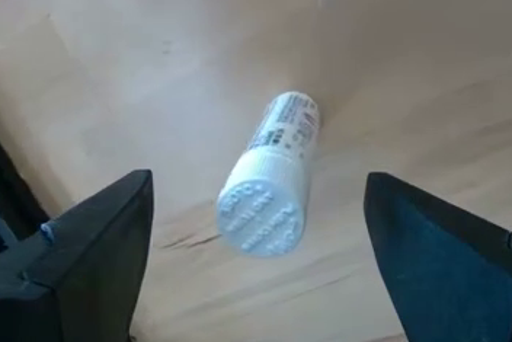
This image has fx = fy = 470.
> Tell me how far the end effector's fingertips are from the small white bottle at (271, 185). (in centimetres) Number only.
1.3
